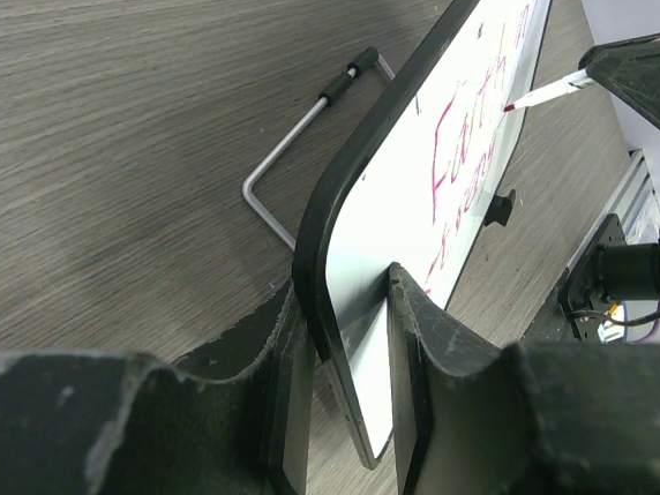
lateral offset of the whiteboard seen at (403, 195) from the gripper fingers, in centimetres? right: 1.6
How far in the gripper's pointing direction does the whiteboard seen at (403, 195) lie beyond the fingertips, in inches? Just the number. 0.4
